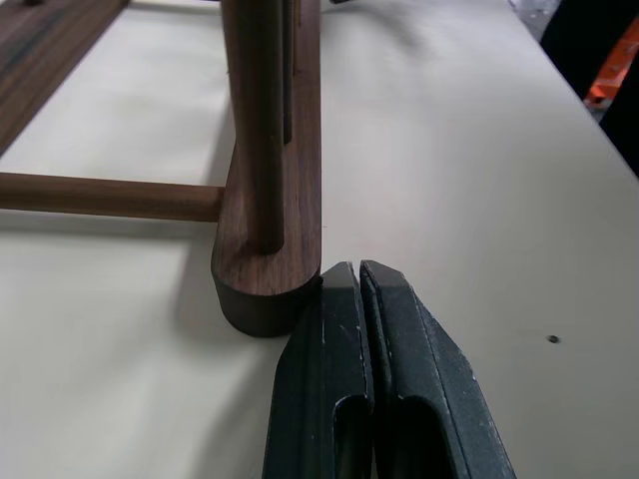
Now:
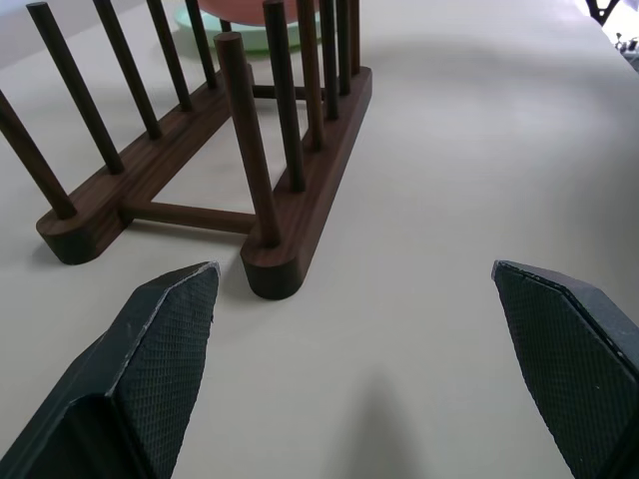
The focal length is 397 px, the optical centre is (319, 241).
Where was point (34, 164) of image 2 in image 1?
out of view
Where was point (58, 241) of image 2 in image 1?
out of view
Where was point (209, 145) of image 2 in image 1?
[88, 66]
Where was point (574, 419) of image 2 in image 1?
on the gripper
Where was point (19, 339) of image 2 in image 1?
out of view
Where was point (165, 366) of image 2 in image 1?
on the gripper
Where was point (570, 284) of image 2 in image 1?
on the gripper
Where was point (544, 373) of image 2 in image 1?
on the gripper
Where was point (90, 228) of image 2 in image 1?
out of view
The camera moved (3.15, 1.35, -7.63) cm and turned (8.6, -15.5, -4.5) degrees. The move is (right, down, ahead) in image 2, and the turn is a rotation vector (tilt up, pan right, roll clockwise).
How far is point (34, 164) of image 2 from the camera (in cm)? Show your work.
In image 1: out of view, so can't triangulate
Estimated depth ≈ 17.5 cm
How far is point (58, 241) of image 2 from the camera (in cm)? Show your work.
In image 1: out of view, so can't triangulate
Estimated depth ≈ 18.4 cm
